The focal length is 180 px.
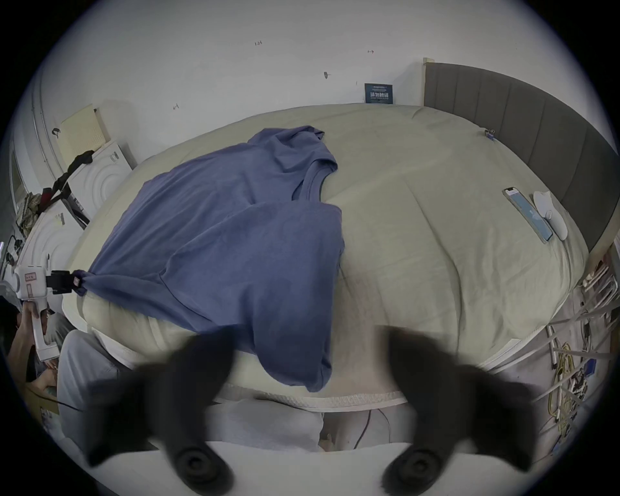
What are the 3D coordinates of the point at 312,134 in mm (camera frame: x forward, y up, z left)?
(357, 254, -6)

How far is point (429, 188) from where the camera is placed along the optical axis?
9.37 inches

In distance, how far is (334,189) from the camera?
0.851 ft

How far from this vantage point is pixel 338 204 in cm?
23.7

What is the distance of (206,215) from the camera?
0.873ft

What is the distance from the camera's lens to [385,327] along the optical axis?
139 millimetres

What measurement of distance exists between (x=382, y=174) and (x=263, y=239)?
214mm

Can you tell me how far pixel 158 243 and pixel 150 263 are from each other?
1.56 inches

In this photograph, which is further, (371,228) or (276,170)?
(276,170)

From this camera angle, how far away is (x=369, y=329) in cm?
14.1

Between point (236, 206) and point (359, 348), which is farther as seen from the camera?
point (236, 206)

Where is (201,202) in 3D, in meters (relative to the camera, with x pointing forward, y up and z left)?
(0.294, 0.085, 0.201)

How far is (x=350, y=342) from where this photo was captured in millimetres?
137

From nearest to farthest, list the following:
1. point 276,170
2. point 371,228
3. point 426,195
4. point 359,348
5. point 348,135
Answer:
point 359,348
point 371,228
point 426,195
point 276,170
point 348,135

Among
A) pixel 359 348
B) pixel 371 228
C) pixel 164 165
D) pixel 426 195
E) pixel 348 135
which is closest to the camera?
pixel 359 348

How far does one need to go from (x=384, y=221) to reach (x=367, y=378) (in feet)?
0.559

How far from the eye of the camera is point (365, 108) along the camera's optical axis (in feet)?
1.995

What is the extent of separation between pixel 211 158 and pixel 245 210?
303 mm

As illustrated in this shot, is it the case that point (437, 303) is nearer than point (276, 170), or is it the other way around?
point (437, 303)

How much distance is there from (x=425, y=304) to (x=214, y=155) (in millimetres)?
556

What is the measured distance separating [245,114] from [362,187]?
1.068m

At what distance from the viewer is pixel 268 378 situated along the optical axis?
0.434 ft

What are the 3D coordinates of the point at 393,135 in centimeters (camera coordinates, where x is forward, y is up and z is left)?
(37.1, 28.1, -20.7)
